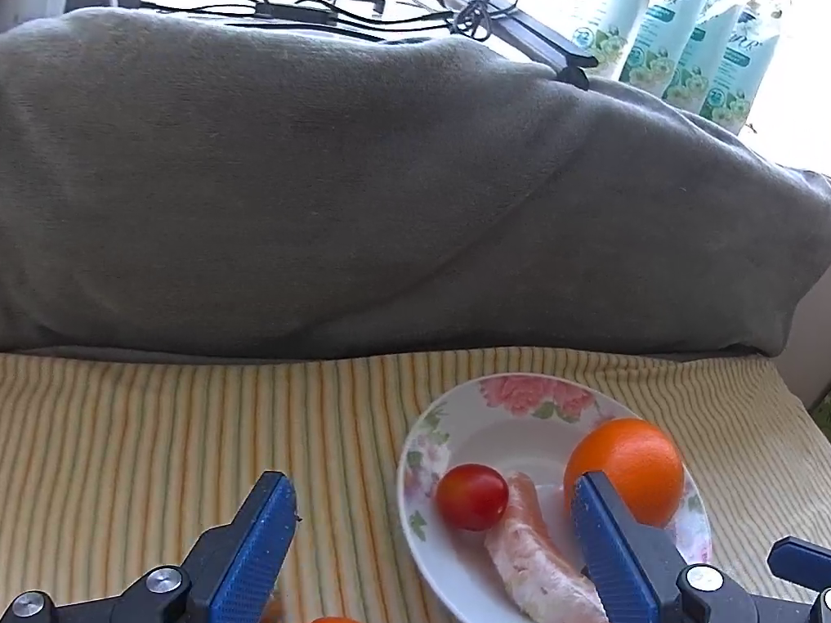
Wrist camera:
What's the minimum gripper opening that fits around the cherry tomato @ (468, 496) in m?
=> 0.033
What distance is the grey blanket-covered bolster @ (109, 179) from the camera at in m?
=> 0.188
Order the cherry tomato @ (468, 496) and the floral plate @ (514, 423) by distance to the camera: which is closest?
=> cherry tomato
